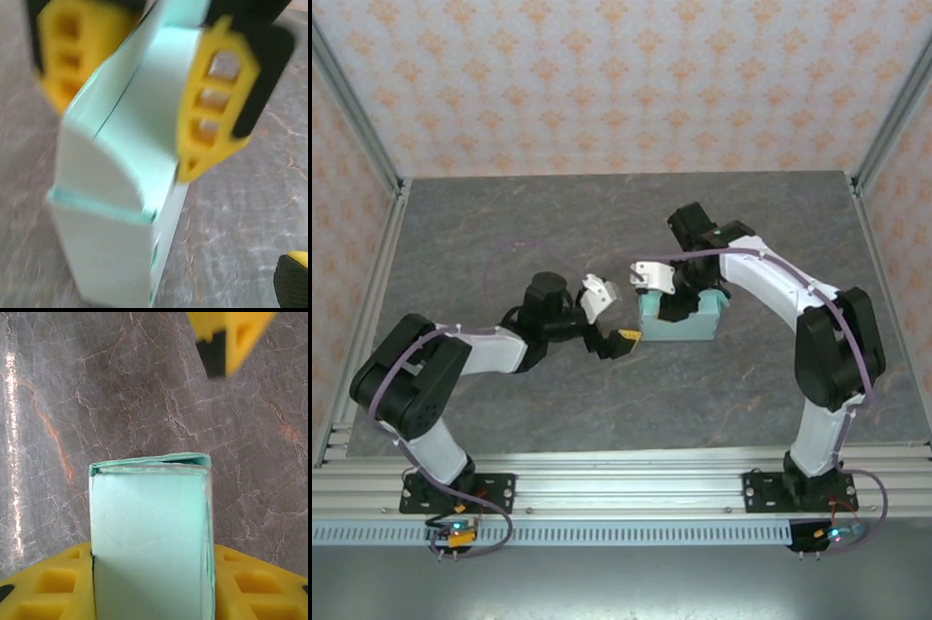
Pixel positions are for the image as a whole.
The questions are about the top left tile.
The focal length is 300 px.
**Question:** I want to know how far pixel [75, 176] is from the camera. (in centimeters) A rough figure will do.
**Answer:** Somewhere near 10 cm.

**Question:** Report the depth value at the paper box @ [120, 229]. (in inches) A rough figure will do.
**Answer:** About 4 in from the camera.

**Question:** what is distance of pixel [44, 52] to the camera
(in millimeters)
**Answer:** Looks like 106 mm.

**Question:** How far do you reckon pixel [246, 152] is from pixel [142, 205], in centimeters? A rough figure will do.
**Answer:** My estimate is 20 cm.

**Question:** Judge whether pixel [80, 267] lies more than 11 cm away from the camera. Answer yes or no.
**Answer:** yes

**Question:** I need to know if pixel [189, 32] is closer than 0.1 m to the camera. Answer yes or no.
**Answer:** no

